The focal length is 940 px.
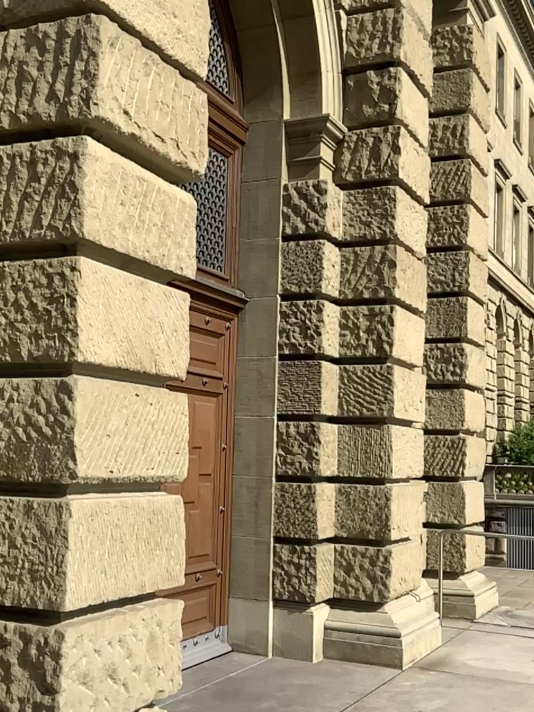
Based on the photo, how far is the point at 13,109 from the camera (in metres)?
4.12

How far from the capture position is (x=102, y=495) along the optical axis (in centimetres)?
401

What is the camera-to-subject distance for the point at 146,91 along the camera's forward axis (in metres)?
4.31

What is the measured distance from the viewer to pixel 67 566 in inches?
148

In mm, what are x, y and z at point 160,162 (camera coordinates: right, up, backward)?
(-498, 896, -4386)

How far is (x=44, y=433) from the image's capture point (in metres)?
3.91

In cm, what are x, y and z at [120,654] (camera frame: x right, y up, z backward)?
(-66, -134, -415)

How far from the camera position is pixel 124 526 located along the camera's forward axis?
13.5ft

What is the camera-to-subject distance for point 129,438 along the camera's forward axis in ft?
13.6

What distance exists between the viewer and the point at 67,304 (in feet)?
12.9

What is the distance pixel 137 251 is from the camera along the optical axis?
14.0 ft
